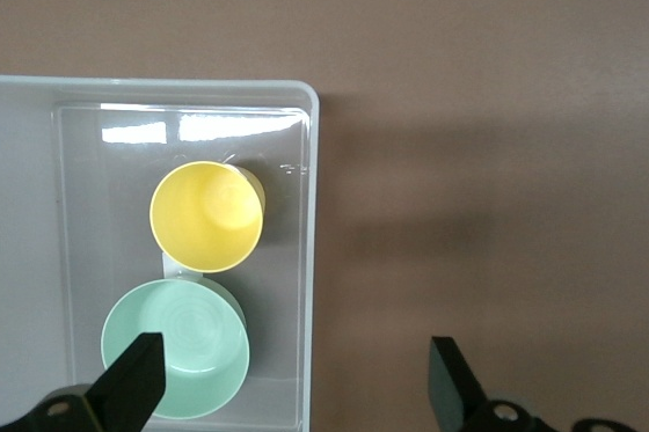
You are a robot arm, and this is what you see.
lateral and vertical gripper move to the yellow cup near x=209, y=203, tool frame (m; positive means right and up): [-0.088, 0.034]
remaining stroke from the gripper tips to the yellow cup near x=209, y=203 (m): 0.214
